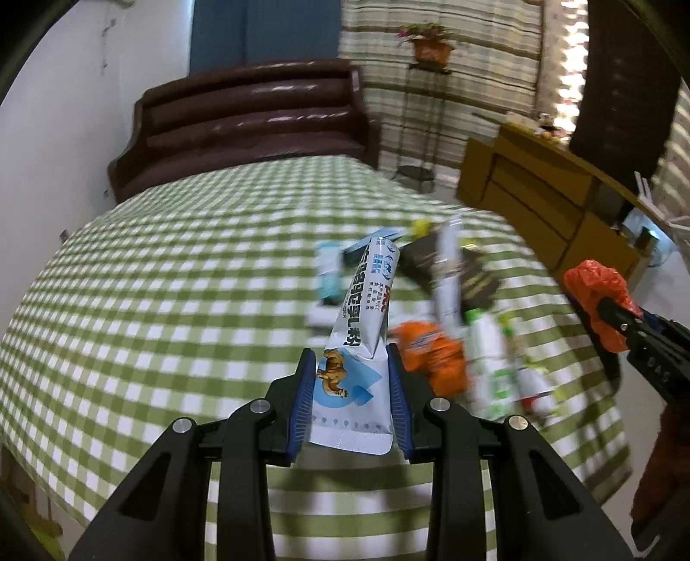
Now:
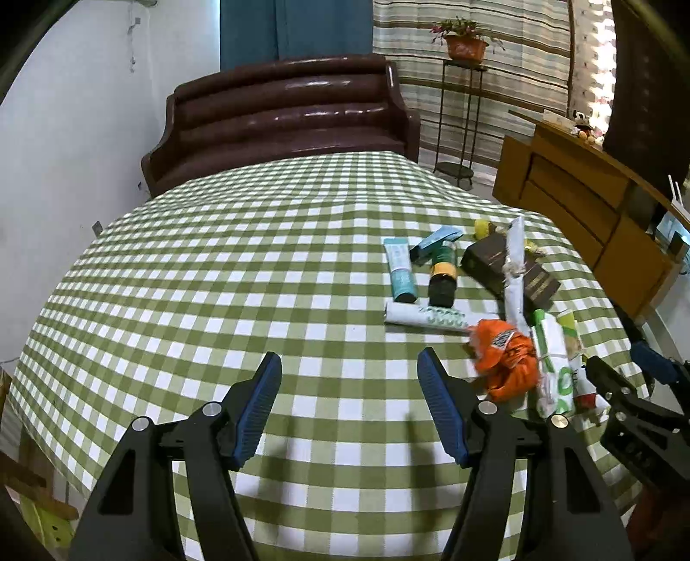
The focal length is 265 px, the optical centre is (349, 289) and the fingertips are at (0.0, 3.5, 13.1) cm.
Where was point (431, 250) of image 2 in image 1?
[362, 252]
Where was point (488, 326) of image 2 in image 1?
[409, 328]
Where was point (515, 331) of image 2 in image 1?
[439, 333]
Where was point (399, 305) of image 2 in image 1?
[322, 308]
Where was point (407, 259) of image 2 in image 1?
[336, 262]
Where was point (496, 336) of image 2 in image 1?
[415, 339]
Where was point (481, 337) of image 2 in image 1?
[403, 339]
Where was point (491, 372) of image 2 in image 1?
[419, 374]
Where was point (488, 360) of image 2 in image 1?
[407, 363]
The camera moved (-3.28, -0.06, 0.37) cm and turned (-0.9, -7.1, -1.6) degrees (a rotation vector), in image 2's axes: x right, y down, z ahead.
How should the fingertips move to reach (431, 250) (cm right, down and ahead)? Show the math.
Same point in image 1: (362, 252)
Lens distortion: too large to triangulate
Estimated depth ≈ 23.3 cm
Right of the camera ≈ 7.5 cm
Down from the camera ≈ -3.6 cm
Offset = (right, down, depth) - fingertips = (7.5, -3.6, 23.3) - (0.0, 3.5, 13.1) = (7.5, -7.1, 10.2) cm
Between the fingers? no
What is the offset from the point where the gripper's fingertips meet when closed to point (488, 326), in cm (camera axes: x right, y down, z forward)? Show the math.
Same point in image 1: (409, 328)
Lens distortion: too large to triangulate
Estimated depth ≈ 15.2 cm
Right of the camera ≈ 8.9 cm
Down from the camera ≈ 2.3 cm
Offset = (right, down, depth) - fingertips = (8.9, 2.3, 15.2) - (0.0, 3.5, 13.1) = (8.9, -1.2, 2.1) cm
Between the fingers? no
